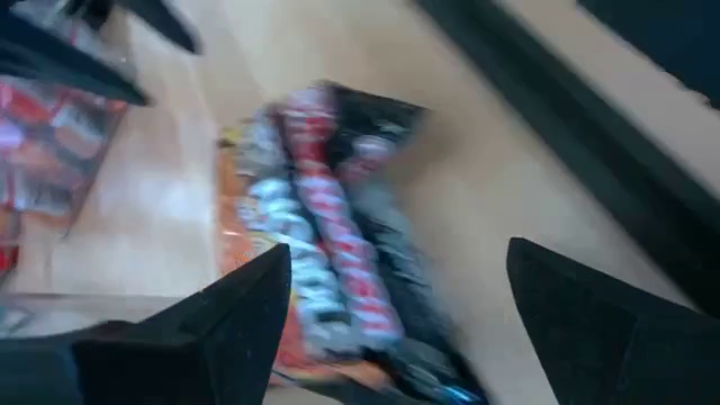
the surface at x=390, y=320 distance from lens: 11.7 cm
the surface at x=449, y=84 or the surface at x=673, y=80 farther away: the surface at x=449, y=84
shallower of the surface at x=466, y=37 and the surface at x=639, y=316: the surface at x=639, y=316
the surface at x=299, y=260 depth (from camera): 12.6 cm
